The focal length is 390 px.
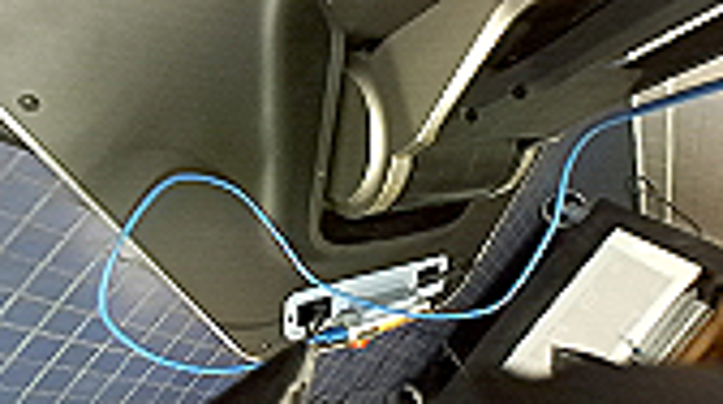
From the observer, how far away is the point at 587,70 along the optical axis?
0.19 metres

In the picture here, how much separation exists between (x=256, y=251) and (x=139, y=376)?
1.854 feet

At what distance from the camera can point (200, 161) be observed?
0.930ft

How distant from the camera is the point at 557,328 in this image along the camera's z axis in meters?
1.08

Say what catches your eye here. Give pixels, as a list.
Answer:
- blue cable (135, 217)

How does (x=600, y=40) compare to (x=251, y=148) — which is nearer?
(x=600, y=40)

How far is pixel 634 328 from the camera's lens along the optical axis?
0.98 metres

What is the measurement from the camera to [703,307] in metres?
0.97

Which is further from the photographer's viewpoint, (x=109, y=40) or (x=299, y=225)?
(x=299, y=225)

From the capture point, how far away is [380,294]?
1.428 feet

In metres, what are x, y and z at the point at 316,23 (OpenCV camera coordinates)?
(-0.028, -0.132, 0.269)

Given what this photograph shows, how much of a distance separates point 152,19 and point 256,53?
0.07 m

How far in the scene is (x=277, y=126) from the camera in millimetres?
300

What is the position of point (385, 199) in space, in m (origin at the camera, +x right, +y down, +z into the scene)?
(0.021, -0.009, 0.284)

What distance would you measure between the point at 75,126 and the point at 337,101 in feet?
0.56

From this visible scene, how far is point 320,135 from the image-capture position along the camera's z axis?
0.953 feet

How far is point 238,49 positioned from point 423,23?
0.423 feet

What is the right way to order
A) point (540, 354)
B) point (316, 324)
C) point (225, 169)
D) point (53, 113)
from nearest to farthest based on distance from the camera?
point (53, 113) < point (225, 169) < point (316, 324) < point (540, 354)
